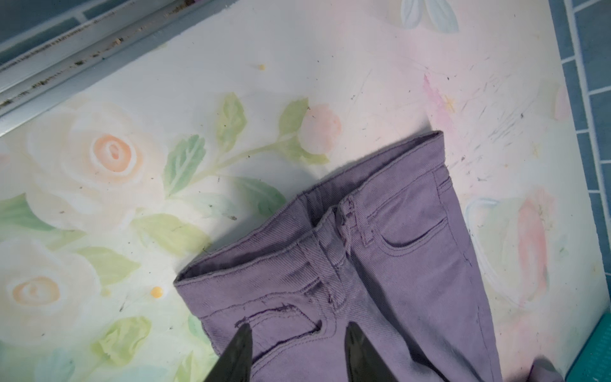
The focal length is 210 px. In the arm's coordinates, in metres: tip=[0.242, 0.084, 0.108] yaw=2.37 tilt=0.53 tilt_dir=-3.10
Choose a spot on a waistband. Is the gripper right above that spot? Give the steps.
Waistband: at (291, 252)
Going straight down, the gripper lands at: (257, 266)
Offset right in the image ≈ 0.026 m
Offset up in the image ≈ 0.010 m
Image right, in the arm's axes = (cos(yaw), sin(yaw)) = (cos(2.37), sin(2.37)) = (-0.717, 0.697)
Image up, in the arm's axes = (-sin(yaw), cos(yaw)) = (-0.697, -0.717)
Move = offset right * image right + offset up * image up = 0.026 * (-0.717, 0.697) + 0.010 * (-0.697, -0.717) = (-0.026, 0.011) m
New position = tip + move = (0.242, 0.084) + (-0.026, 0.011) = (0.216, 0.095) m
Length of the move = sqrt((-0.026)^2 + 0.011^2) = 0.028 m
Lined up (within 0.02 m)? 0.028 >= 0.02, so no
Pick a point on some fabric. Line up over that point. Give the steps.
Fabric: at (363, 253)
Going straight down, the gripper lands at: (257, 266)
Offset right in the image ≈ 0.112 m
Offset up in the image ≈ -0.006 m (measured in the arm's xy plane; from this camera angle, the point appears above the landing spot)
Image right, in the arm's axes = (cos(yaw), sin(yaw)) = (cos(2.37), sin(2.37)) = (-0.717, 0.697)
Image up, in the arm's axes = (-sin(yaw), cos(yaw)) = (-0.697, -0.717)
Move = offset right * image right + offset up * image up = 0.112 * (-0.717, 0.697) + (-0.006) * (-0.697, -0.717) = (-0.076, 0.082) m
New position = tip + move = (0.242, 0.084) + (-0.076, 0.082) = (0.166, 0.166) m
Length of the move = sqrt((-0.076)^2 + 0.082^2) = 0.112 m
Lined up before moving (within 0.02 m)? 0.112 >= 0.02, so no
